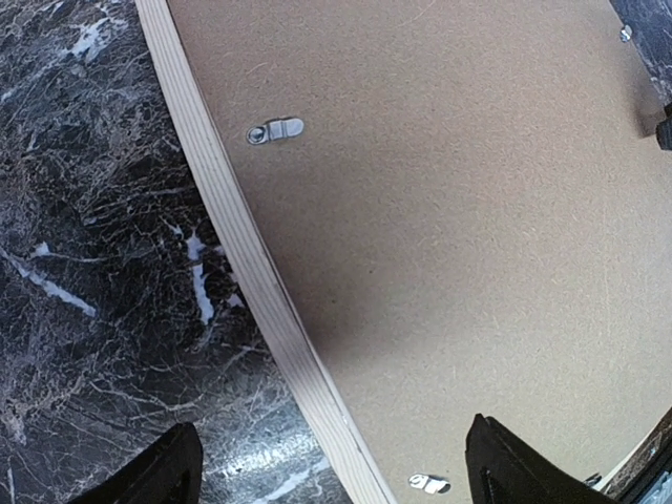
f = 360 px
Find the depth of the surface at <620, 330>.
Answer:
I'd estimate 7.3in.
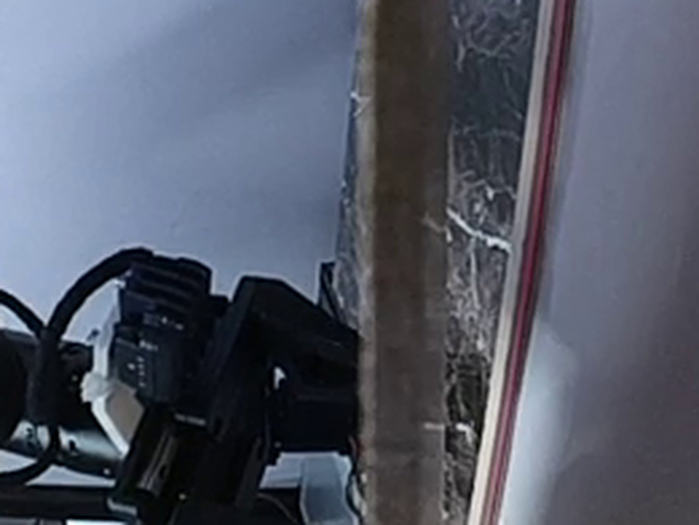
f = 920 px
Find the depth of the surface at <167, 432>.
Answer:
I'd estimate 13.7in.
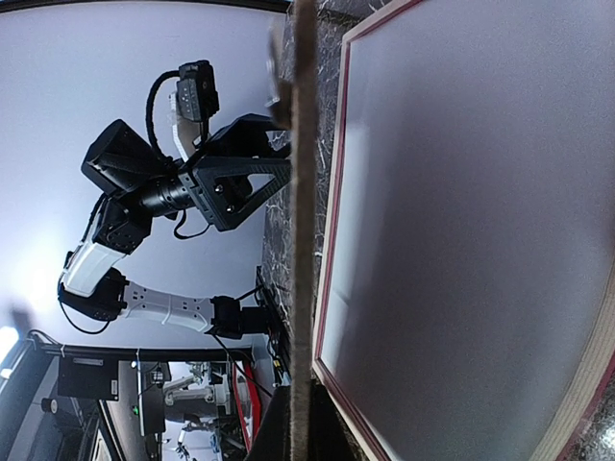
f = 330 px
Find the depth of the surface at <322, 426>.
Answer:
I'd estimate 2.7in.
